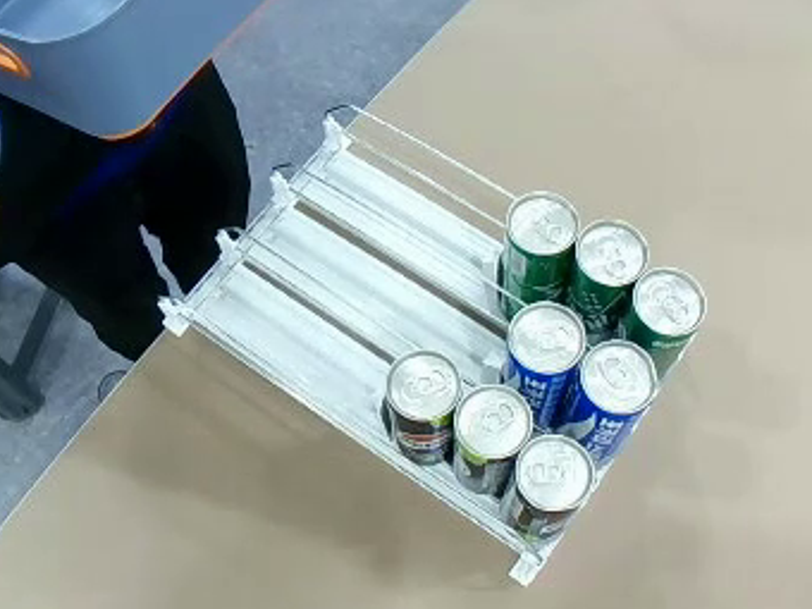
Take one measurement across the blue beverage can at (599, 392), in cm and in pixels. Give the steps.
Real span ≈ 4.9 cm
Edge pixels: (576, 377), (638, 418)
Span in pixels = sqrt((638 - 576)^2 + (418 - 377)^2) = 74 px
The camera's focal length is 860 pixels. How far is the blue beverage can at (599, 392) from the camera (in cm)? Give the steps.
Distance = focal length * real span / span in pixels = 860 * 4.9 / 74 = 56.9 cm
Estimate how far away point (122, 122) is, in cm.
48.3
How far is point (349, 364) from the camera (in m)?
0.71
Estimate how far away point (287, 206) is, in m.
0.76
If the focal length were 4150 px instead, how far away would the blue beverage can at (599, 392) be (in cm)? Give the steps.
Distance = focal length * real span / span in pixels = 4150 * 4.9 / 74 = 274.8 cm
